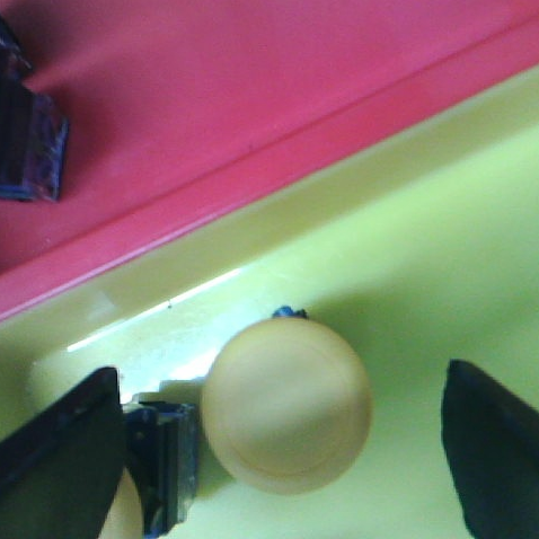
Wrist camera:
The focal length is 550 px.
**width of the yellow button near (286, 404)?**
3.7cm

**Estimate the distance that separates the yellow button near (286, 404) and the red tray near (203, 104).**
13.1cm

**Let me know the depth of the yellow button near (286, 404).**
12.1cm

